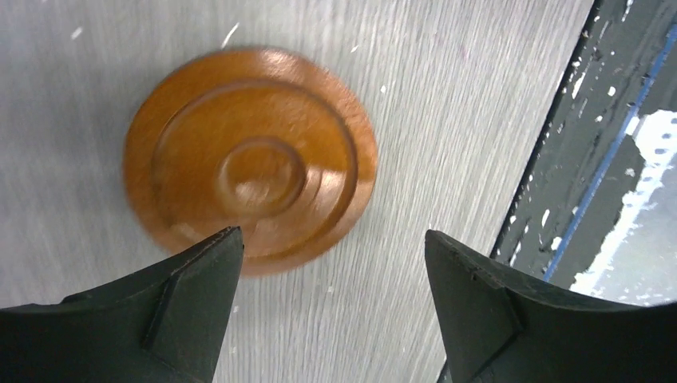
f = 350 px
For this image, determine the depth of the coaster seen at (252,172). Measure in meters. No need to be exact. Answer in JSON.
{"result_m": 0.16}

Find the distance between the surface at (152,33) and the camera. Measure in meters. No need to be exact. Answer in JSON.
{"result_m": 0.13}

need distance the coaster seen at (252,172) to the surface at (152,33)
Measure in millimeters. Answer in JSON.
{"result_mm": 65}

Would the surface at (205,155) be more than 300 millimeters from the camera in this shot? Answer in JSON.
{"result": false}

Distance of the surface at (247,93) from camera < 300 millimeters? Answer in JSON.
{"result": true}

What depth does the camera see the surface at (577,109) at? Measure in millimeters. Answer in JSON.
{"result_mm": 205}

